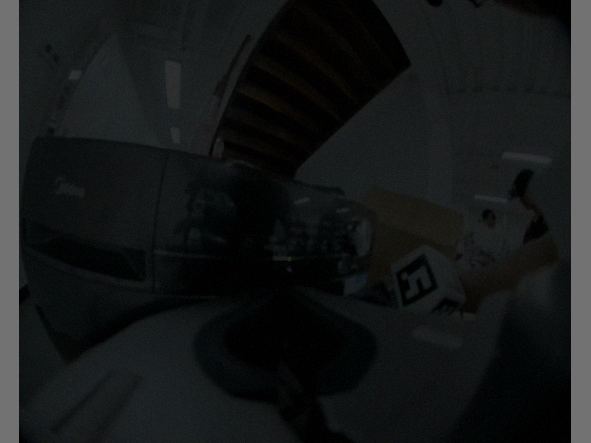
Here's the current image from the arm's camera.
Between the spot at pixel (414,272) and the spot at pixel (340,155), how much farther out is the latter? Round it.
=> About 155 cm
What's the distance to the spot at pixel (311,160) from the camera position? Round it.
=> About 204 cm
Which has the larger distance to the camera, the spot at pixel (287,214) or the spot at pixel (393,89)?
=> The spot at pixel (393,89)
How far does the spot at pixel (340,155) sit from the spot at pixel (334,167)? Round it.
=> About 16 cm
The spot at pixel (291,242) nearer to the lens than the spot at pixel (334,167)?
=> Yes
